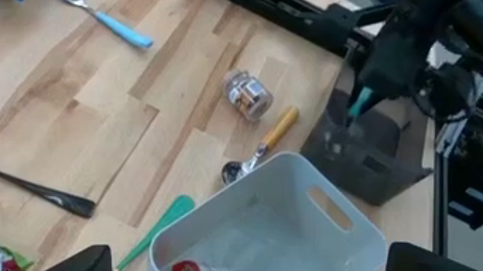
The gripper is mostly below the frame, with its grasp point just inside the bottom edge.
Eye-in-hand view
With respect to the gripper, is the dark holder seen at <362, 154> located on the left or on the right?
Answer:
Right
0.53 m forward along the gripper axis — would that still leave it short of the dark holder seen at <362, 154>? (Y/N)
Answer:
N
